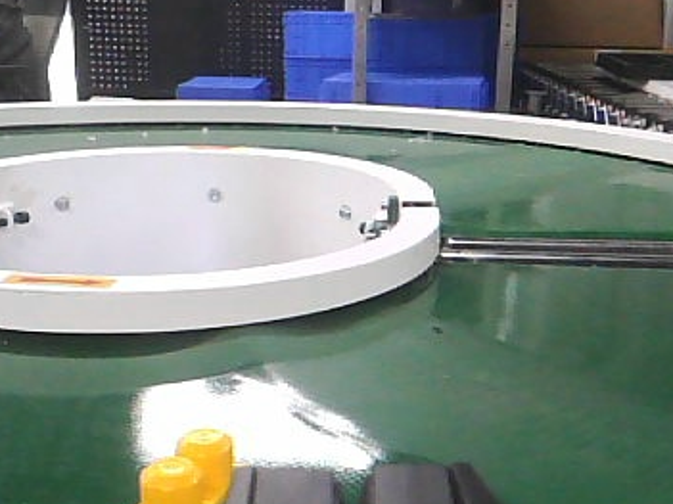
1. Tell me which of pixel (50, 158) and pixel (603, 140) sits nearer to the lens. Answer in a sentence.
Pixel (50, 158) is closer to the camera.
2. Looking at this photo, would you say pixel (480, 89) is nearer to the camera than pixel (301, 108)?
Nope.
3. Ranking pixel (240, 108) and pixel (486, 468) by distance from the camera, which comes out farther? Tell me briefly.
Pixel (240, 108), I'd say.
4. Check whether the distance from the camera to pixel (576, 184) is below 0.53 m.
Nope.
5. I'd like to know the distance between pixel (50, 158) and pixel (576, 184). Tell me briefly.
Straight line: 0.69 m.
